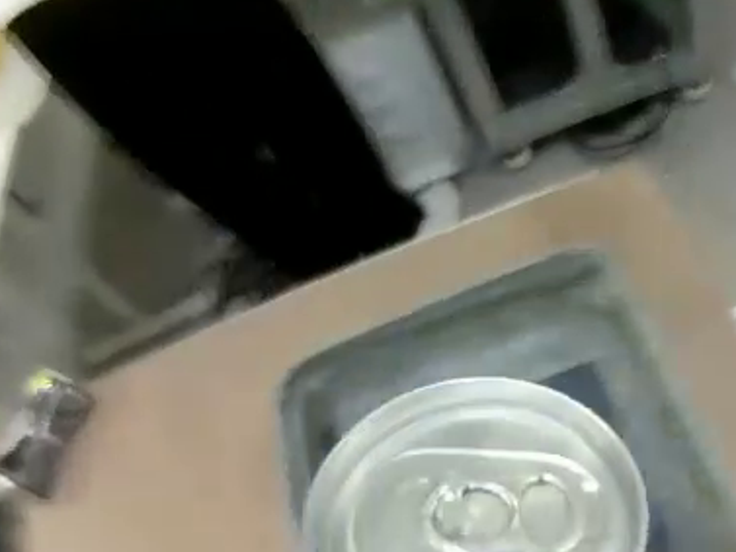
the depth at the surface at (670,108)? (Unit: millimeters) 1687 mm
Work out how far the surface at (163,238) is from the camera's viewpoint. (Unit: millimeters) 2142 mm
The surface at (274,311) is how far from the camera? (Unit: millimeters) 578 mm
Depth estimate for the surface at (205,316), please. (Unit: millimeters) 1865 mm
